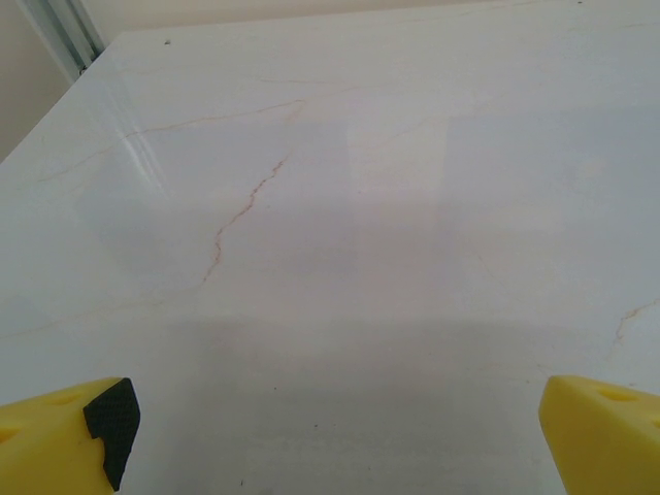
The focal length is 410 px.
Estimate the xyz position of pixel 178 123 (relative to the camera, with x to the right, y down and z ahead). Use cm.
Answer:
(-10.9, -8.9, 28.9)

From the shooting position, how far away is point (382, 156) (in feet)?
0.79

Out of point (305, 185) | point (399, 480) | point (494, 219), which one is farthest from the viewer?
point (305, 185)

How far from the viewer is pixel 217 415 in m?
0.15

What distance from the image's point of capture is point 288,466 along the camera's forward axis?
14.0cm

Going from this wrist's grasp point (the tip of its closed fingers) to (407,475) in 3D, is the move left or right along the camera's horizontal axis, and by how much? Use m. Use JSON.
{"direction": "right", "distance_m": 0.024}

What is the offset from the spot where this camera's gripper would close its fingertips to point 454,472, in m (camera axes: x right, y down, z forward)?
(0.039, 0.040, 0.040)

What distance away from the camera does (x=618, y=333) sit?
0.517 ft

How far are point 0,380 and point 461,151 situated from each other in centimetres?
25.5

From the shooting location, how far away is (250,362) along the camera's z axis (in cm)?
16.6

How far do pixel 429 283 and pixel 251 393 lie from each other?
8.9cm

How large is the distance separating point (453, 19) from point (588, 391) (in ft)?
1.17

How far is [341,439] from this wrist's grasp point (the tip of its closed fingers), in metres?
0.06

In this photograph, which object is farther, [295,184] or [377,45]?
[377,45]

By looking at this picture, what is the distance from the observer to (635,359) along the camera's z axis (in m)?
0.15

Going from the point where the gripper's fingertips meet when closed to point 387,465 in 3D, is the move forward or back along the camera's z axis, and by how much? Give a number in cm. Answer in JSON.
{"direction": "forward", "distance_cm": 4.4}

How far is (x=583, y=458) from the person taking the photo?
79 millimetres

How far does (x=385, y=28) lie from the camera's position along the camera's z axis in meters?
0.35

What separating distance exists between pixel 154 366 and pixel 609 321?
0.19 metres

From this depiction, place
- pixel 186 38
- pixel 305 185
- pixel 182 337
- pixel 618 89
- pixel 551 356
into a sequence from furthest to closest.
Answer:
1. pixel 186 38
2. pixel 618 89
3. pixel 305 185
4. pixel 182 337
5. pixel 551 356

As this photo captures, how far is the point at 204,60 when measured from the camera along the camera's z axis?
350 mm

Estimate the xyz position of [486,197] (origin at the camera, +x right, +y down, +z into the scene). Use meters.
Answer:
(0.081, -0.026, 0.211)

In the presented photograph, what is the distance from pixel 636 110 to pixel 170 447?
0.31 m

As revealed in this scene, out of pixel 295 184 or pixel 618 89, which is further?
pixel 618 89

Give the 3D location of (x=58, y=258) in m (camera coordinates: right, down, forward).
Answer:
(-0.146, 0.006, 0.216)

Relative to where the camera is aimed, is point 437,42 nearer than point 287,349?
No

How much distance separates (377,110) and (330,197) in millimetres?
87
